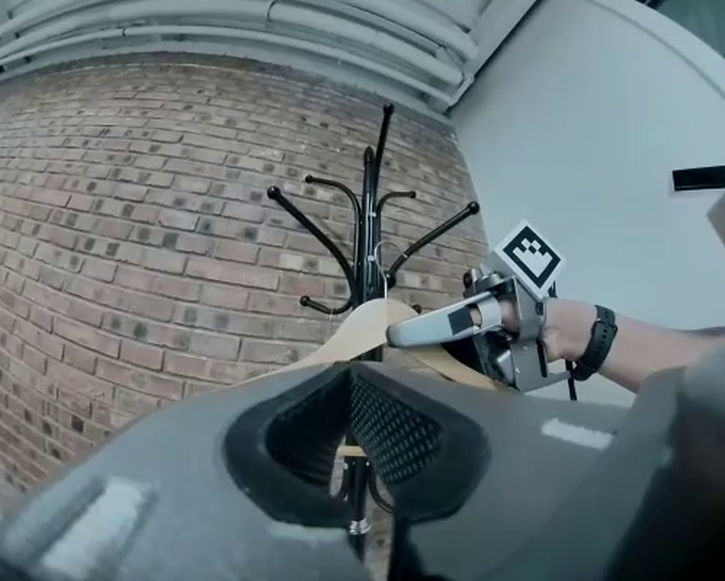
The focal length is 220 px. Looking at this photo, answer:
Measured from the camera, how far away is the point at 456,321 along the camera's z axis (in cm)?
18.8

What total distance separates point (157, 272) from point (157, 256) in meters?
0.041

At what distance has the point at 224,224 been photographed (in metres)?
0.478

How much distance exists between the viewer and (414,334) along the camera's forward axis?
0.631 feet

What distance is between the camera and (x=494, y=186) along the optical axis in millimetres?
850

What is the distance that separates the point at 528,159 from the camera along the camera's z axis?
0.690 m

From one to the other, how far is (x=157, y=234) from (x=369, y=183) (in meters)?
0.533

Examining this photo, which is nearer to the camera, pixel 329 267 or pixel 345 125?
pixel 329 267

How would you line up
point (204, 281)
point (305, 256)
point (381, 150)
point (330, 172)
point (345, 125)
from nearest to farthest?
1. point (381, 150)
2. point (204, 281)
3. point (305, 256)
4. point (330, 172)
5. point (345, 125)

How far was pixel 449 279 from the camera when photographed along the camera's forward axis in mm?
734

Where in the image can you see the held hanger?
(362, 321)

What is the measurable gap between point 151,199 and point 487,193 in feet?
4.146

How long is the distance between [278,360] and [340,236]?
1.207 ft

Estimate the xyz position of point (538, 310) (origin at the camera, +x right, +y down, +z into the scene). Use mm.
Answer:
(156, 22, 171)

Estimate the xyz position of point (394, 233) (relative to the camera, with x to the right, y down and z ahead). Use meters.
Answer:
(0.104, -0.182, 0.684)

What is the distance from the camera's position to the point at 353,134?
725 mm

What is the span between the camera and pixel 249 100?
571 mm

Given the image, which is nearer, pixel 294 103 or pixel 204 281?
pixel 204 281
